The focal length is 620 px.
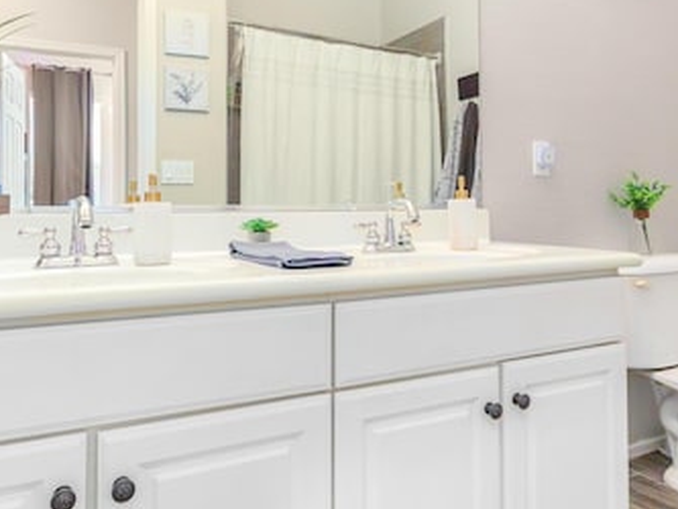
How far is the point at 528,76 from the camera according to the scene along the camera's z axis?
189cm

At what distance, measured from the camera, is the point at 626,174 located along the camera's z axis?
6.82 ft

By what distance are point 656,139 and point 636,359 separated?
80 cm

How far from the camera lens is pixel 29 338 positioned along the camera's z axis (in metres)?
0.81

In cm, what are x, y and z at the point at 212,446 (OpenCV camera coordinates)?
(-18, 28, 94)

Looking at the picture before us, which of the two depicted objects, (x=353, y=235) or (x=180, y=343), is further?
(x=353, y=235)

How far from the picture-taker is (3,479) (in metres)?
0.81

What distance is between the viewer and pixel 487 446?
1.20 metres

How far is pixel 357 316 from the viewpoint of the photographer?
1047mm

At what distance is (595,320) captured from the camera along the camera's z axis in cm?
134

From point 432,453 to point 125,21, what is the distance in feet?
3.71

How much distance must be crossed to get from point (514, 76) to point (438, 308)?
1047 mm

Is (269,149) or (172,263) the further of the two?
(269,149)

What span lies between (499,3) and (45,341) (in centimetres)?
159

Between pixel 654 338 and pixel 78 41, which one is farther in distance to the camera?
pixel 654 338

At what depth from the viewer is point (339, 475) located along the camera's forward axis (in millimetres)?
1048

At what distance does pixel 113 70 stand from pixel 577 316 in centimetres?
115

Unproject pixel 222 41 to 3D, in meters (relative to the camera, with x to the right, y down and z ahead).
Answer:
(-0.28, -0.52, 1.49)

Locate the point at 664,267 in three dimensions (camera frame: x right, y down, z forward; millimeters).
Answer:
(992, 37, 1863)

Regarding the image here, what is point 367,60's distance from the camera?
1.71 m

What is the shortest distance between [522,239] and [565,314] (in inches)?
25.0

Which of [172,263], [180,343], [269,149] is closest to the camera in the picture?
[180,343]

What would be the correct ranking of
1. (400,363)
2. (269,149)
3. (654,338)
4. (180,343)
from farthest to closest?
(654,338) > (269,149) > (400,363) > (180,343)
